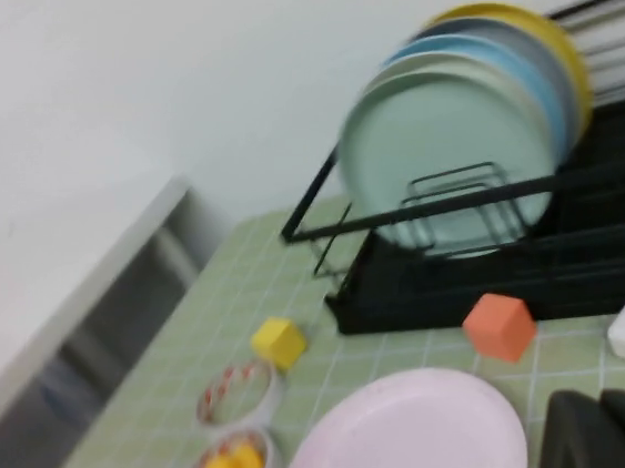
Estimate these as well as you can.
From this vantage point, how far off is the point at (57, 32)? 94.5 cm
What distance is there between the point at (381, 100) and the point at (144, 46)? 45.9 cm
The point at (321, 232) is less than 97 cm from camera, true? yes
From this vantage point, how far off is the point at (540, 353)? 51.3 cm
What's the camera depth reading for the point at (144, 46)? 90.3 cm
